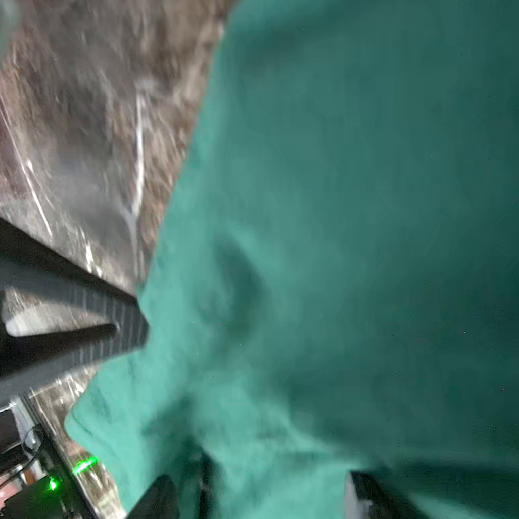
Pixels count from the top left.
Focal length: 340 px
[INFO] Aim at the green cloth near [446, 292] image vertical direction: Up.
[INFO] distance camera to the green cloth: 7 cm.
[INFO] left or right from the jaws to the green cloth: Right.
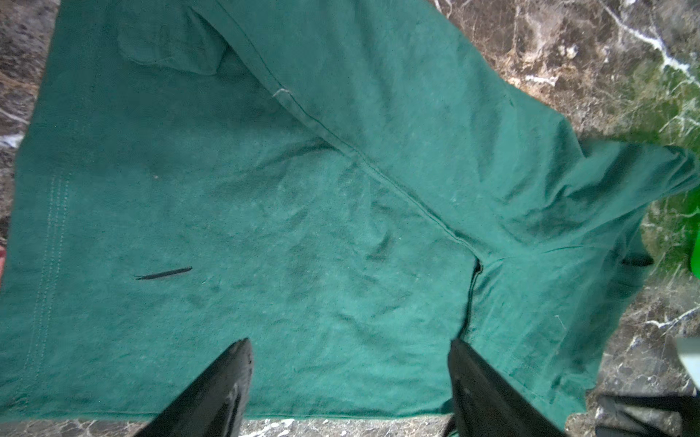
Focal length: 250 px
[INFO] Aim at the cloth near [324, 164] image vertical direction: Up.
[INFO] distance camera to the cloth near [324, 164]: 19 cm.
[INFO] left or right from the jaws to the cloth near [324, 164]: Left.
